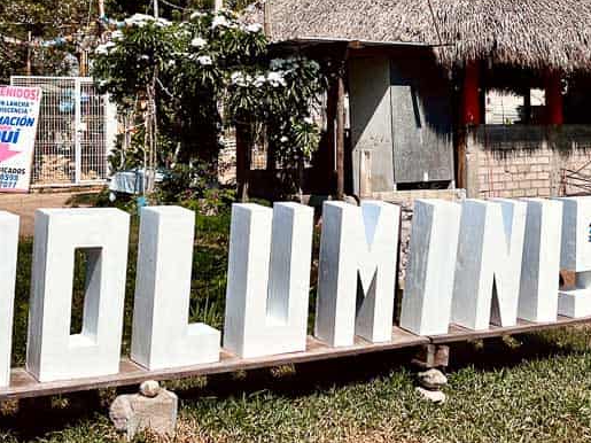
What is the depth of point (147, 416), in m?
5.184
